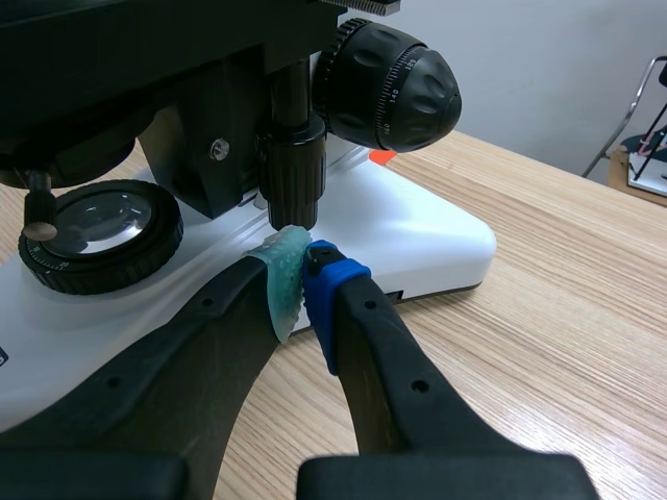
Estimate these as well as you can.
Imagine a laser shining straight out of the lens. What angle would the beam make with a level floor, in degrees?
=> 45°.
